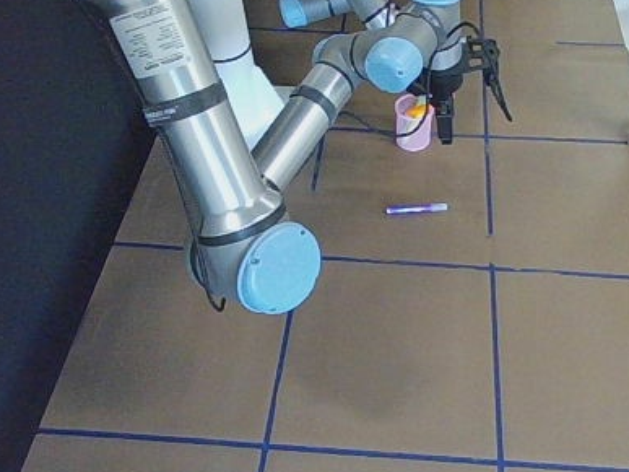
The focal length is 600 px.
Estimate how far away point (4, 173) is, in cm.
101.9
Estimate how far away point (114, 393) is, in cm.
108.1
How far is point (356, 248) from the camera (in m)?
1.267
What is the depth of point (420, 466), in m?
1.002
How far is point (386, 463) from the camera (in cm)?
100.5
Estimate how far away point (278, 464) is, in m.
1.006
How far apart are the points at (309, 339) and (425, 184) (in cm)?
46.7
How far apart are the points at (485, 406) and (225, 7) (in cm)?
91.5
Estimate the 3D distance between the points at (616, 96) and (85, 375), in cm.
139.9
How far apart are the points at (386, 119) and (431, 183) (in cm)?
23.9
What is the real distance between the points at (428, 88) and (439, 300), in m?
0.402
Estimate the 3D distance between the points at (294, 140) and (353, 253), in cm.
39.4
